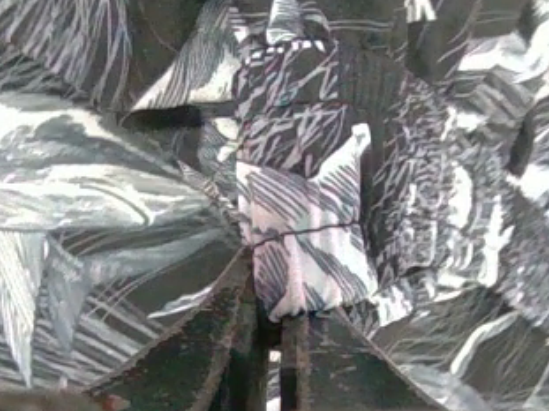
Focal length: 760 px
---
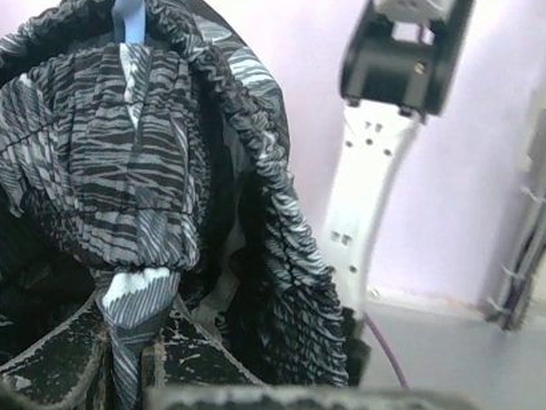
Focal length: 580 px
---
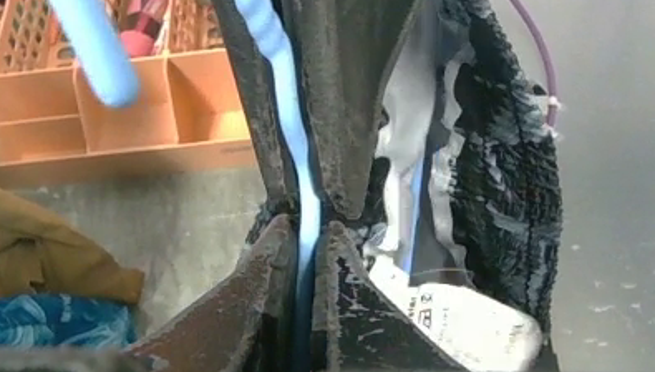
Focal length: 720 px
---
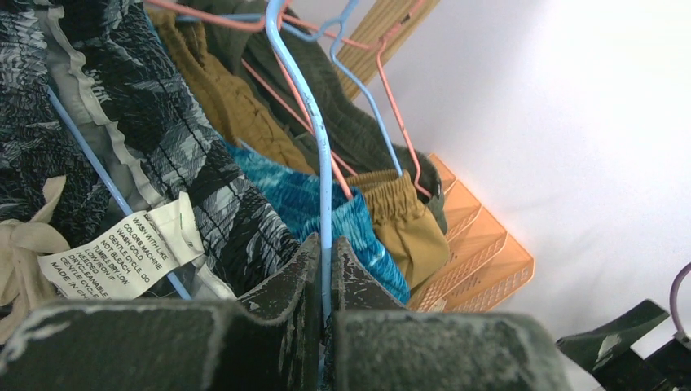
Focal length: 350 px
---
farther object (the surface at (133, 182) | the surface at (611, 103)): the surface at (611, 103)
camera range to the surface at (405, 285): 26.7 cm
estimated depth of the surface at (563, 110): 65.3 cm
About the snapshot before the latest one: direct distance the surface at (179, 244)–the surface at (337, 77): 51.6 cm
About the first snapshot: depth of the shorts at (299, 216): 11.7 cm
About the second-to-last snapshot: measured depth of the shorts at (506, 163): 26.7 cm
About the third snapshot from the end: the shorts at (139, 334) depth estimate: 9.7 cm
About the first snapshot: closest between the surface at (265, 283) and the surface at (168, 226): the surface at (265, 283)
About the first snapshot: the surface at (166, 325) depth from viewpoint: 23.8 cm
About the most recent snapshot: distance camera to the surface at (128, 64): 16.7 cm
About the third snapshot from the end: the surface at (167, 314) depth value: 10.3 cm
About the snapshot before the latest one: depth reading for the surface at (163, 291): 59.8 cm
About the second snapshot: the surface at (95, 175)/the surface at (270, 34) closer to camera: the surface at (95, 175)
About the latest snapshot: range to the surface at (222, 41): 33.7 cm
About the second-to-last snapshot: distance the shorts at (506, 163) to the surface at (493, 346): 7.1 cm
